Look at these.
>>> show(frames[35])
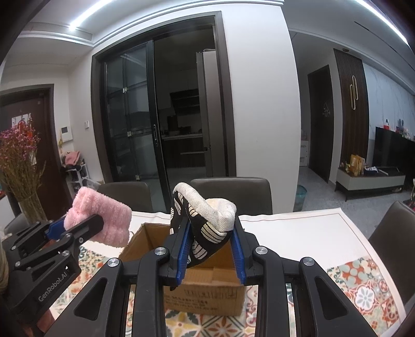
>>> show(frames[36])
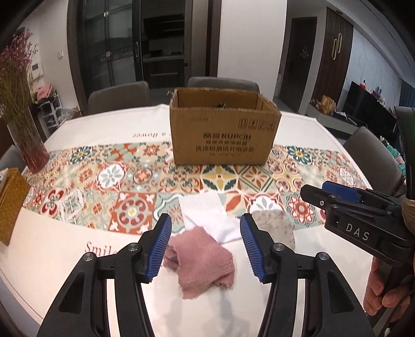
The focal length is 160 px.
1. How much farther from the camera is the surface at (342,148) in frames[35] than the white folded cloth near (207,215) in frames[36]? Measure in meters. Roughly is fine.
1.5 m.
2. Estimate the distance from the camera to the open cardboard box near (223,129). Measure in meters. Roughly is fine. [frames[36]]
0.3 m.
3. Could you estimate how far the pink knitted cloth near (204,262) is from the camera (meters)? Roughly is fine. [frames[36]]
0.2 m.
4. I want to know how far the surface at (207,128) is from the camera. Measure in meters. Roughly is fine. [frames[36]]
0.3 m.
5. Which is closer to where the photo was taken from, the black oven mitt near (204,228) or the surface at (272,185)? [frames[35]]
The black oven mitt near (204,228).
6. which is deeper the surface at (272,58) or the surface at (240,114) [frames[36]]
The surface at (272,58).
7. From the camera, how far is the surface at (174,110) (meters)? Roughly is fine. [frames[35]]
3.4 m.
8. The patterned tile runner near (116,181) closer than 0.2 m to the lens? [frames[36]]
No.
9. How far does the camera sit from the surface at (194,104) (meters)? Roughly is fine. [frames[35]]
3.2 m.
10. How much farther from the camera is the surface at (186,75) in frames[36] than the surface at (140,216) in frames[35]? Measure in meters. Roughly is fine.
0.8 m.
